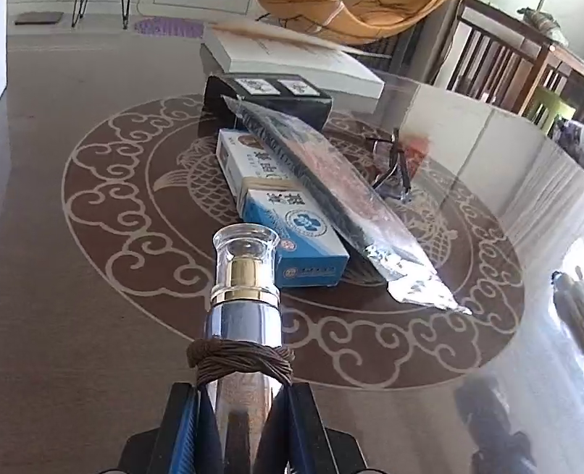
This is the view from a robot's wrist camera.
Prompt: Give me the direct distance from the blue box at 282,209 to the spot at 545,162. In m, please.
Response: 0.593 m

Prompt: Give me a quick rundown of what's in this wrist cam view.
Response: The camera looks across a shiny table with a round, dark decorative pattern in the middle. On it are a small blue and white box, a long item in clear plastic wrap, a black box and a thick white book or block of paper further back. In front, the gripper has a shiny bottle with a clear top and a brown tie around it, and there's wooden furniture in the background.

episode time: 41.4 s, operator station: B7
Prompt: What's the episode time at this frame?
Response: The episode time is 41.4 s.

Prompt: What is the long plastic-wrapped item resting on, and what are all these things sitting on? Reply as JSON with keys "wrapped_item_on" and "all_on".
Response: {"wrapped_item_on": "boxes", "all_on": "table"}

Prompt: The spot at 198,209 closer than 0.7 m to the lens? Answer yes or no.
Response: yes

Prompt: how far is the spot at 260,433 from the spot at 407,471 in real life
In m, please.
Response: 0.113 m

Prompt: For this image, is the blue box at 282,209 less than 0.4 m away from the camera? Answer yes or no.
Response: yes

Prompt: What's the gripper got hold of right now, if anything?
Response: a shiny bottle with a clear top

